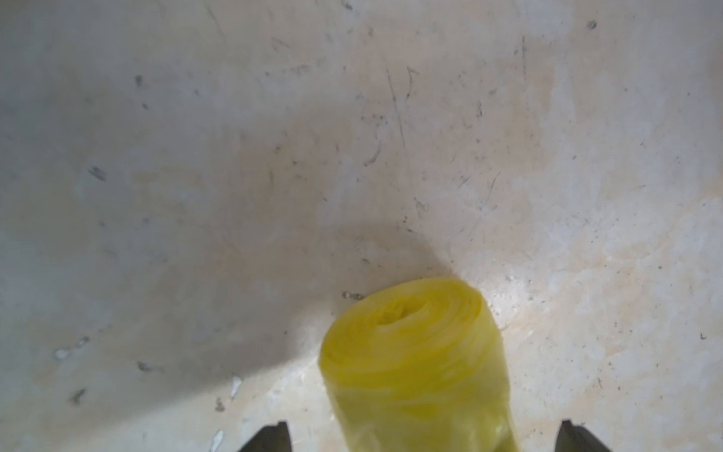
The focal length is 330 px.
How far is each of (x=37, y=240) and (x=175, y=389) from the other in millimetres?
54

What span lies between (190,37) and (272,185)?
0.040 metres

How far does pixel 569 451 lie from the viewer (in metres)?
0.074

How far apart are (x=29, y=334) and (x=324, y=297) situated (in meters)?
0.080

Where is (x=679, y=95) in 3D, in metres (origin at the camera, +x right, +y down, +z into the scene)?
(0.122, -0.048, 0.114)

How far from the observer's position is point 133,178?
103 mm

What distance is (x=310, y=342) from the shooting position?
0.117 meters

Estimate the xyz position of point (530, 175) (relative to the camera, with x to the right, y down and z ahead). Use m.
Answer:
(0.062, -0.017, 0.114)

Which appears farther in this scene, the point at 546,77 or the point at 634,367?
the point at 634,367

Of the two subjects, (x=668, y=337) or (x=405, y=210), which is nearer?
(x=405, y=210)

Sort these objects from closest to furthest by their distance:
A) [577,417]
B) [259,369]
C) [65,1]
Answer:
[65,1], [259,369], [577,417]

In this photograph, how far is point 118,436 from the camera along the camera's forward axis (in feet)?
0.381

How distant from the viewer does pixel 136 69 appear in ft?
0.323

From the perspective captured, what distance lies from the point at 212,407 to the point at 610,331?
161 mm

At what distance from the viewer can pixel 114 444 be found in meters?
0.116

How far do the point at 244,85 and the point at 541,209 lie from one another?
105 millimetres

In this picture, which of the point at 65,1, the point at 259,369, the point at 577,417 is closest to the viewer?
the point at 65,1

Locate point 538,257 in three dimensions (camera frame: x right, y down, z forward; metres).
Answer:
(0.069, 0.011, 0.120)

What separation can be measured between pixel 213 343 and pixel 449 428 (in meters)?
0.078

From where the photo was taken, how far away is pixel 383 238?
11.3 centimetres

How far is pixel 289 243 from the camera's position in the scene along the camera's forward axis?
11.0 centimetres

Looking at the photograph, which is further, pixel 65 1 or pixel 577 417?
pixel 577 417

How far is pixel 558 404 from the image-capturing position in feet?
0.443
